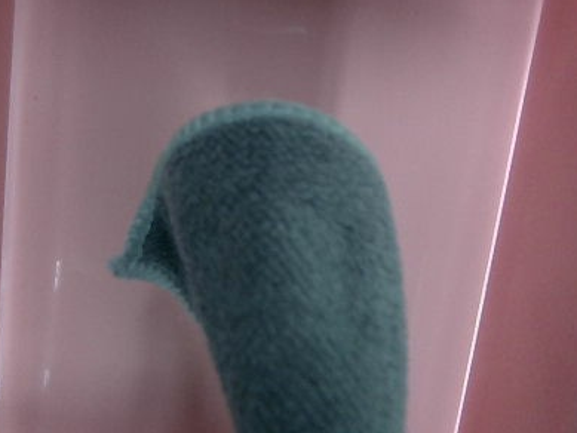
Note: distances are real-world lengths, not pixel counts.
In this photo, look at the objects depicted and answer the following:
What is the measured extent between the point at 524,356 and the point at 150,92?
19.4 cm

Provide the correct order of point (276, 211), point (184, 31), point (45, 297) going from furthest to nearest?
point (45, 297), point (184, 31), point (276, 211)

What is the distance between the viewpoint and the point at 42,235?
0.31m

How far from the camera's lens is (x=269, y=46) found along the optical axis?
0.29m

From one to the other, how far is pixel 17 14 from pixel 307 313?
20.9 centimetres

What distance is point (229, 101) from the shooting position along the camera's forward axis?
0.975 feet

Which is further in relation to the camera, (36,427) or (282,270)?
(36,427)

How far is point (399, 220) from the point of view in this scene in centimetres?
31.5

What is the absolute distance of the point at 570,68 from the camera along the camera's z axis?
27.3cm

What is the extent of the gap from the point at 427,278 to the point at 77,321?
0.16m

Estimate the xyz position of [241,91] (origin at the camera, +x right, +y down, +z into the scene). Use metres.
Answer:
(-0.021, -0.055, 0.296)

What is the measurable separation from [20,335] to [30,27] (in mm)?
142

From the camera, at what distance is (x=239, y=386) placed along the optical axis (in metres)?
0.16

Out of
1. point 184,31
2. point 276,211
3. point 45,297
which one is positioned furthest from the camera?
point 45,297

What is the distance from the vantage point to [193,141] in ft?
0.54

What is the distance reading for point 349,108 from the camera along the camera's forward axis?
30.1 cm

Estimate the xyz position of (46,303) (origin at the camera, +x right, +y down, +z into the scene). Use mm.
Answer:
(-112, 40, 318)

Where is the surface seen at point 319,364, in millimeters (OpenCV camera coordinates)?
(7, 31, 149)

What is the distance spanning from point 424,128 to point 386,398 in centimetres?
17.3

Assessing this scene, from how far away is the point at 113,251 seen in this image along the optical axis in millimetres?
313

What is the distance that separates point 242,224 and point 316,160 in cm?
2.1

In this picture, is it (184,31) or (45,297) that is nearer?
(184,31)

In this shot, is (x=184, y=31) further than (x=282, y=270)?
Yes
